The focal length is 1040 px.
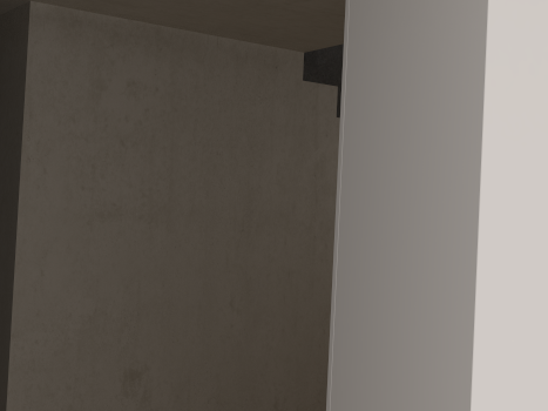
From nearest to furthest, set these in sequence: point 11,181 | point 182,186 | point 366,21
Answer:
point 366,21, point 11,181, point 182,186

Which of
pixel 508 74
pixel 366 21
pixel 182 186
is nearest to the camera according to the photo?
pixel 508 74

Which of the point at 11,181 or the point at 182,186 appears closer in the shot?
the point at 11,181

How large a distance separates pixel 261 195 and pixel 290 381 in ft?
3.48

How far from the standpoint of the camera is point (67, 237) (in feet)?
16.9

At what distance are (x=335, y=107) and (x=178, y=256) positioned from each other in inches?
52.2

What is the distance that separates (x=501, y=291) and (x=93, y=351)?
3.03 metres

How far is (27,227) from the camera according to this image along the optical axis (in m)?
5.04

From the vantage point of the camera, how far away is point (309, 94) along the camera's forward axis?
5.95 metres

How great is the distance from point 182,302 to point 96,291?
48 centimetres

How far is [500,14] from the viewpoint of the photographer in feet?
8.61

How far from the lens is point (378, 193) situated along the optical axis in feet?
9.56

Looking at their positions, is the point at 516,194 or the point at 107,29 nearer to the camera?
the point at 516,194

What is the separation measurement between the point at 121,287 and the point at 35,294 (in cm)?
44

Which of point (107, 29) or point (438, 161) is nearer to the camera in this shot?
point (438, 161)

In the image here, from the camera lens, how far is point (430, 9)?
2.78 m

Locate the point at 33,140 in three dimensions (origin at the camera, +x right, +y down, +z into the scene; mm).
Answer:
(-1148, -311, 5057)

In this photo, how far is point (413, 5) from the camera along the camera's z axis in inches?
112

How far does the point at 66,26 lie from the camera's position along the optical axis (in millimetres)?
5154

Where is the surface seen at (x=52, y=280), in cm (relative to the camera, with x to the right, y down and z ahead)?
(-107, 36, 510)

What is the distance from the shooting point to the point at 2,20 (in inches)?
211

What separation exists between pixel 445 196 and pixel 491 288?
27cm

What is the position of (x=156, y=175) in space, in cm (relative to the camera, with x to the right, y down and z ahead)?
(-60, -15, 541)
